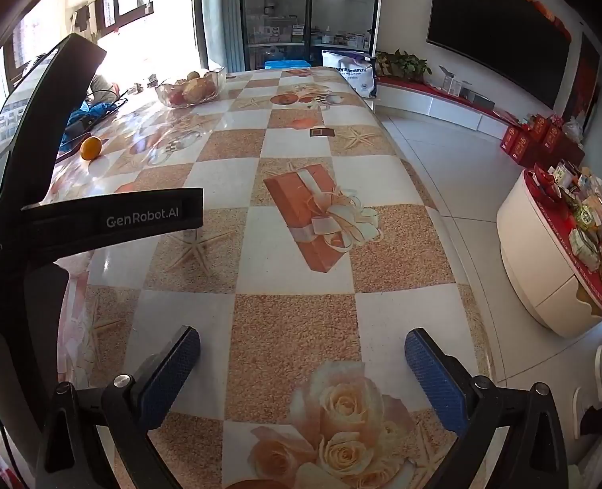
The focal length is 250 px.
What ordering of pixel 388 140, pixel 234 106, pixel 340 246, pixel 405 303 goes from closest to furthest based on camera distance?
pixel 405 303 → pixel 340 246 → pixel 388 140 → pixel 234 106

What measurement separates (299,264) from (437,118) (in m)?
2.150

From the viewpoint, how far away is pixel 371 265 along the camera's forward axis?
0.434 ft

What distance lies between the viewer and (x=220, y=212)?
6.39 inches

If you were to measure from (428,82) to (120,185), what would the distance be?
7.462 feet

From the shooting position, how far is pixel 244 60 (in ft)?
4.227

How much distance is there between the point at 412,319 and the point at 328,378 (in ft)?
0.167

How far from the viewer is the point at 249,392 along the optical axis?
92 millimetres

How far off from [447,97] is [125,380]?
2.245 meters

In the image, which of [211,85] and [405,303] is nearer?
[405,303]

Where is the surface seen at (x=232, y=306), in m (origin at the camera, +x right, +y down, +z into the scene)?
(-0.035, 0.032, 0.119)

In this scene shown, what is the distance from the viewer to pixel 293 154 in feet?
0.680

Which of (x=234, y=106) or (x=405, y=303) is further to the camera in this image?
(x=234, y=106)

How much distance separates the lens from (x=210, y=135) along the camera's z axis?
24.1 cm

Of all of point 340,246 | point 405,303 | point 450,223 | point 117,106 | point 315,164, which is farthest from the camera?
point 450,223

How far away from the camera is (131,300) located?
11.8 cm

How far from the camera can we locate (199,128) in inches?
10.09

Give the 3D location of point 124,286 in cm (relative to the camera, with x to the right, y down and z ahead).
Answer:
(-11.1, 2.5, 12.4)

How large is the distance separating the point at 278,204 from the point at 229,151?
0.307 feet

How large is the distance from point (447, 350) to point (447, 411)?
4.6cm

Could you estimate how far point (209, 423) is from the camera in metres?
0.081

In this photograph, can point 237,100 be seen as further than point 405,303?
Yes

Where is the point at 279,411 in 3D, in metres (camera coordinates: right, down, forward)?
(-0.009, 0.071, 0.087)
